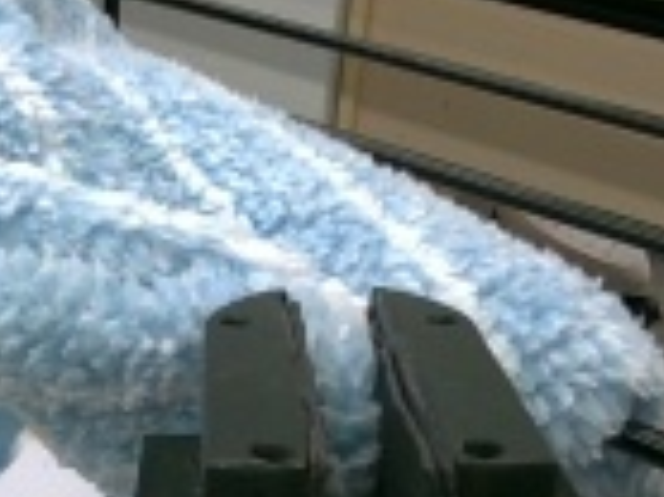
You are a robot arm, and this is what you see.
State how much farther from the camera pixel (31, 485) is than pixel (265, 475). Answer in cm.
39.5 cm

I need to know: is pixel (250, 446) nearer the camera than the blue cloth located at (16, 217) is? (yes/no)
yes

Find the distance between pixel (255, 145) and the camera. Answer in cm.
14.7 cm

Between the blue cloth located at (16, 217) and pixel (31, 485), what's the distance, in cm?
37.6 cm

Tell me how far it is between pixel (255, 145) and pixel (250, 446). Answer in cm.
7.7 cm

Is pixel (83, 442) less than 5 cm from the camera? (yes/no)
no

